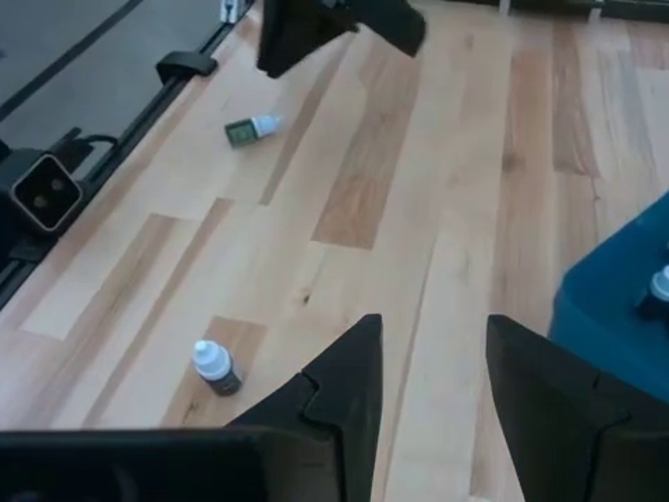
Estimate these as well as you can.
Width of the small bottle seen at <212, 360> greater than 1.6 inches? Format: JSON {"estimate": false}
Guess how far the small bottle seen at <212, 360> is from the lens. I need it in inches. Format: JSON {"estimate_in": 10}
